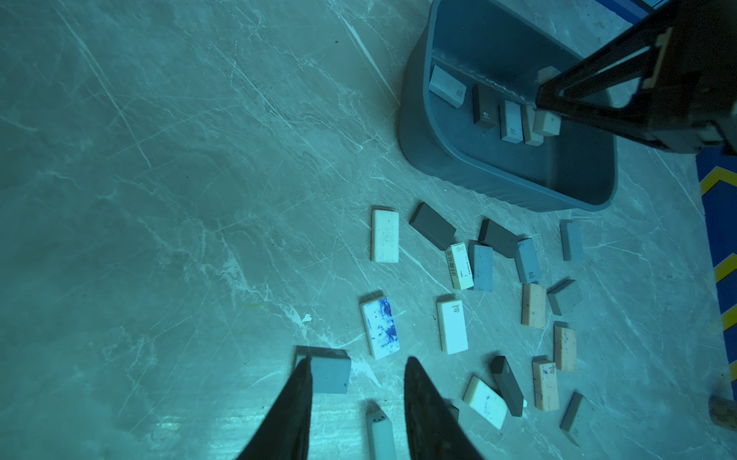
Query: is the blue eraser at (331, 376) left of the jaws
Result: Yes.
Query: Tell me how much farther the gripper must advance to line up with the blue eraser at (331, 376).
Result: 6.8 centimetres more.
